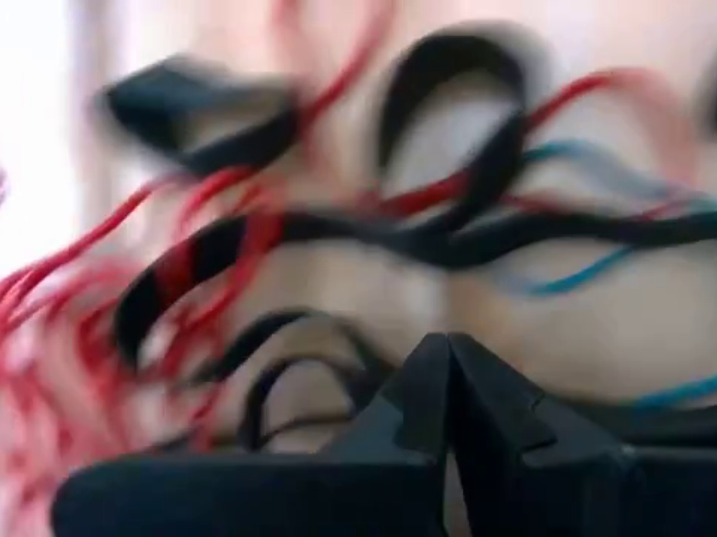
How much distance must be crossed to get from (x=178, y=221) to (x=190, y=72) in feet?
0.144

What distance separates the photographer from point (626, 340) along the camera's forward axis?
104mm

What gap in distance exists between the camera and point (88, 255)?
149mm

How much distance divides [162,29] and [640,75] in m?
0.134

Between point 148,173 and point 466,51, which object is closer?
point 466,51

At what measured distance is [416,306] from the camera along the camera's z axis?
11.9 cm

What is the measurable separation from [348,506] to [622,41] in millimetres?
123

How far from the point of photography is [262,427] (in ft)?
0.419

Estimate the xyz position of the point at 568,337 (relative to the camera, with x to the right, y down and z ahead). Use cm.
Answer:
(4.9, 1.6, 10.8)

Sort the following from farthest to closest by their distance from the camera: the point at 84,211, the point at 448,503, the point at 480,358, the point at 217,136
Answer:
the point at 84,211, the point at 217,136, the point at 448,503, the point at 480,358

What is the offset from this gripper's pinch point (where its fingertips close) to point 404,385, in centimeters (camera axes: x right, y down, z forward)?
(-1.4, -0.1, -3.2)

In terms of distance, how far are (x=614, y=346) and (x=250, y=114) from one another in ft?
0.354

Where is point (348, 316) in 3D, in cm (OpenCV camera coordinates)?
(-0.2, 1.2, 12.3)

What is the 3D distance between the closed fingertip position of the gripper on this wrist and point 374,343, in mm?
21

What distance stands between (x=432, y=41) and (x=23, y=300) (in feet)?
0.453

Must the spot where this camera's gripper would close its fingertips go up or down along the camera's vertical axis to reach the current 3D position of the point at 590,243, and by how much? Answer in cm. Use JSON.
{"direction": "up", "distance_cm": 2.6}

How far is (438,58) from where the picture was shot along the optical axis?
114 mm

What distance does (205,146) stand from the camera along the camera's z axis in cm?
12.8

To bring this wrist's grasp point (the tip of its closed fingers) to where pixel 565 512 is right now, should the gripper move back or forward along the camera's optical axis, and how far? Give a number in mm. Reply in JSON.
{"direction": "back", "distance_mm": 63}

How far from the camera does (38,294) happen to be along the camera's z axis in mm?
151

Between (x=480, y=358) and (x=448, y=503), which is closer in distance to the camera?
(x=480, y=358)

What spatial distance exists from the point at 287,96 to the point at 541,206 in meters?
0.072

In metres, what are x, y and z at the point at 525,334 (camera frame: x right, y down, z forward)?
(0.039, 0.016, 0.111)

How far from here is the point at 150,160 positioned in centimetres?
14.6

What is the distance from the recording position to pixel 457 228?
0.365 ft

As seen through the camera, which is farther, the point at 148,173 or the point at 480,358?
the point at 148,173

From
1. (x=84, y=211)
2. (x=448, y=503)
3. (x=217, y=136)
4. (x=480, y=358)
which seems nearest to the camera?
(x=480, y=358)
